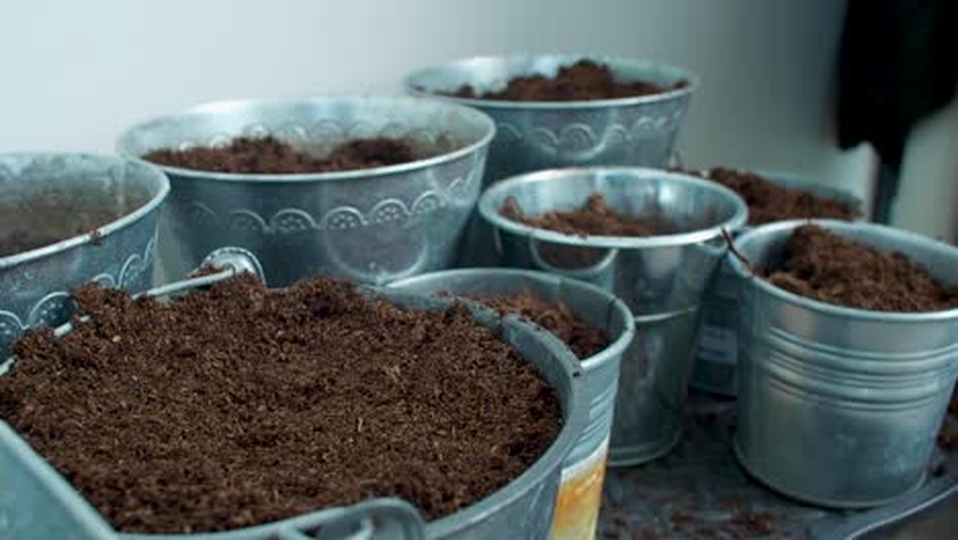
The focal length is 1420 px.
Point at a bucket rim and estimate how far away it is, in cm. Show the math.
Pixel: (555, 105)
Edges: (404, 82), (701, 82)
Size in the image = 701 - 404 = 297 px
Physical size: about 23.1 cm
Depth = focal length * physical size / size in the image = 1420 * 23.1 / 297 = 110.4 cm
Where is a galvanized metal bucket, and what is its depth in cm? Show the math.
Pixel: (324, 203)
Edges: (119, 150), (480, 187)
Size in the image = sqrt((480 - 119)^2 + (187 - 150)^2) = 363 px
Physical size: about 22.4 cm
Depth = focal length * physical size / size in the image = 1420 * 22.4 / 363 = 87.6 cm
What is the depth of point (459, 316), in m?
0.76
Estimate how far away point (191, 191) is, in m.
0.87
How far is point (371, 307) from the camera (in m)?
0.77
